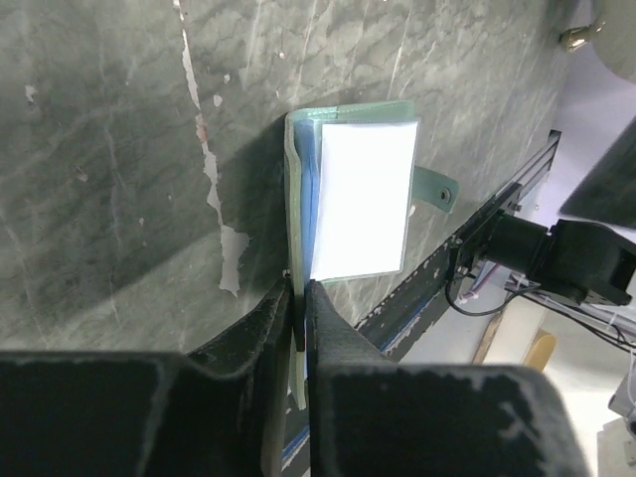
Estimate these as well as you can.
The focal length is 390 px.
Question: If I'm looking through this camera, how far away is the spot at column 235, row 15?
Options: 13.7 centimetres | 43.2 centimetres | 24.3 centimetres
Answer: 13.7 centimetres

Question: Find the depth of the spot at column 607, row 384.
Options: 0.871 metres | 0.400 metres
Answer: 0.871 metres

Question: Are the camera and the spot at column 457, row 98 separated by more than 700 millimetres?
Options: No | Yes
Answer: No

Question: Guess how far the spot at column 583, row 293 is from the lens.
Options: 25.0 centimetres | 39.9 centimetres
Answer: 39.9 centimetres

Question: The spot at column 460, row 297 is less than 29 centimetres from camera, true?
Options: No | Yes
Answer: No

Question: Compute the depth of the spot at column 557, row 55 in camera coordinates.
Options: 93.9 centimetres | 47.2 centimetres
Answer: 47.2 centimetres

